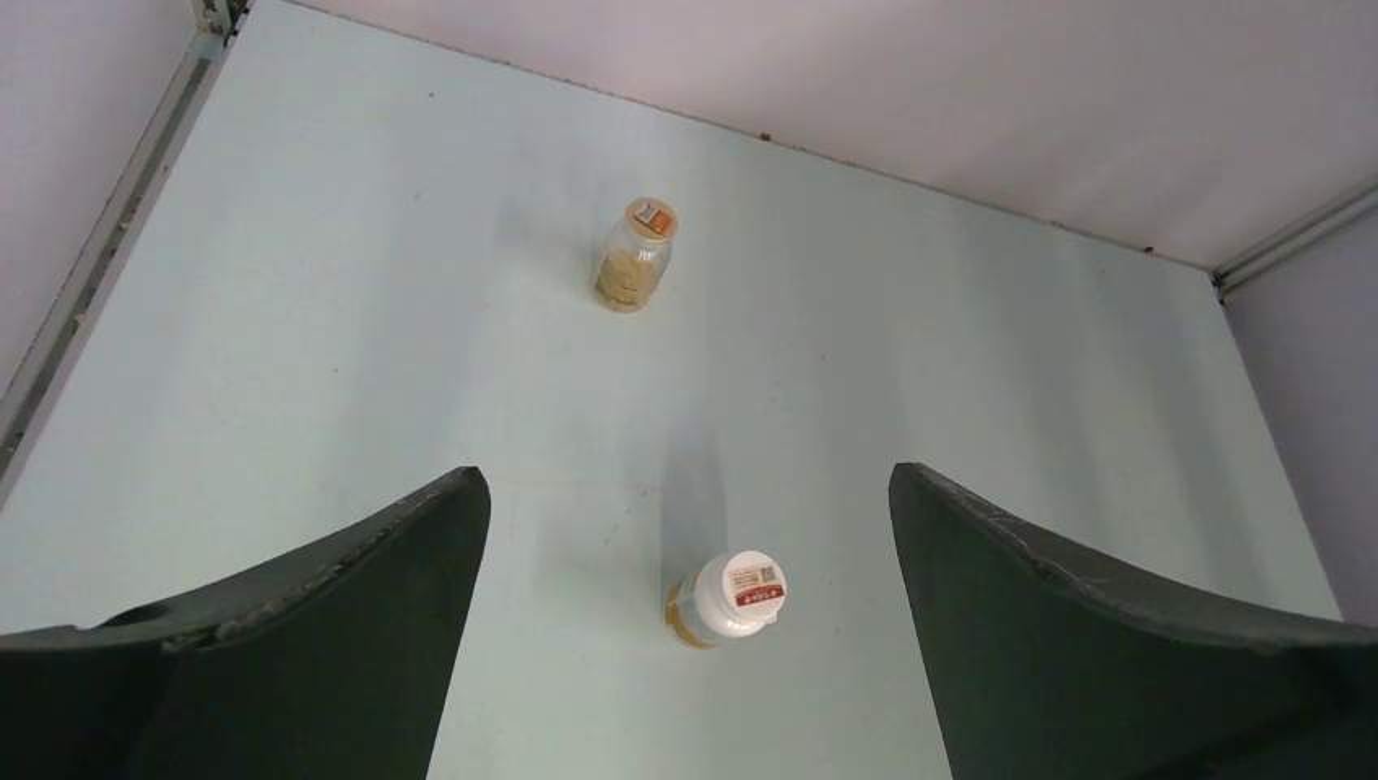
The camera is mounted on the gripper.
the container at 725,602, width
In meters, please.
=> About 0.047 m.
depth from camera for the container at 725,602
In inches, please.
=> 15.5 in from the camera.
